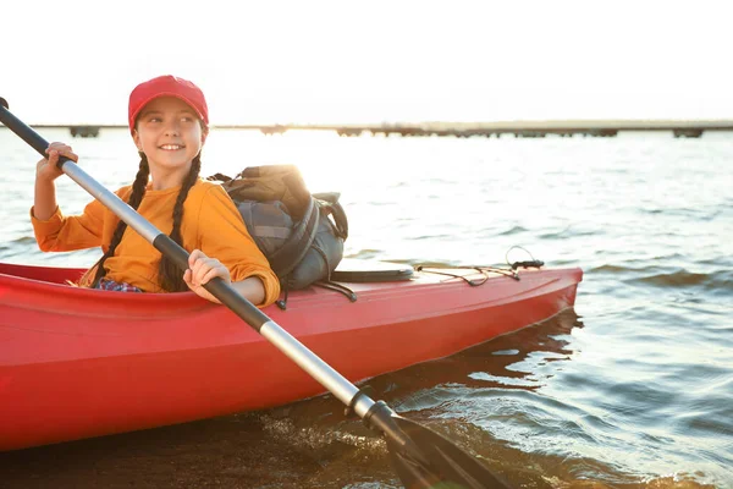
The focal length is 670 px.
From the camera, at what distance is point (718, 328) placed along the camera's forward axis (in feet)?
18.0

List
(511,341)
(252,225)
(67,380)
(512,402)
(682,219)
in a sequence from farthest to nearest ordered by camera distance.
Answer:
(682,219), (511,341), (512,402), (252,225), (67,380)

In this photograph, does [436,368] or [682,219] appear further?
[682,219]

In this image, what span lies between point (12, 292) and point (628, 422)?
3235 millimetres

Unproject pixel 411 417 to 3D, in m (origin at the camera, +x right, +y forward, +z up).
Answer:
(0.26, 3.90, -1.00)

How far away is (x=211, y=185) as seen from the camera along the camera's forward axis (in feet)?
10.3

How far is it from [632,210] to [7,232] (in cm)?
1063

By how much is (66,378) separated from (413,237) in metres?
7.55

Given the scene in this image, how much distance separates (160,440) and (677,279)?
5.76 metres

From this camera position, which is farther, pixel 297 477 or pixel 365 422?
pixel 297 477

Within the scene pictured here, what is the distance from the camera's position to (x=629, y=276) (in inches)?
289

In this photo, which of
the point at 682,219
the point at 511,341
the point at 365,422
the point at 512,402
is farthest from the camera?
the point at 682,219

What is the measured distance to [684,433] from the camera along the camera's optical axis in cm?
370

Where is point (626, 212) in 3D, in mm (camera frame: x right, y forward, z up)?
(4869, 12656, 607)

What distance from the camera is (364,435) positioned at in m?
3.53

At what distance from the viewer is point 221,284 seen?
8.45 ft

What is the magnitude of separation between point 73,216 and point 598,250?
23.1ft

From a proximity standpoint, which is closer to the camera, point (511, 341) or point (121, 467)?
point (121, 467)

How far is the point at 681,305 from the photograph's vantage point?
6277 mm

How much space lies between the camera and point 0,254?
8359mm

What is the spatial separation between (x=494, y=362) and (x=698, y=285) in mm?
3301

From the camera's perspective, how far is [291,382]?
11.9ft

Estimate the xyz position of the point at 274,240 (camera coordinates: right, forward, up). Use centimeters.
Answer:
(-48, 351, 2)
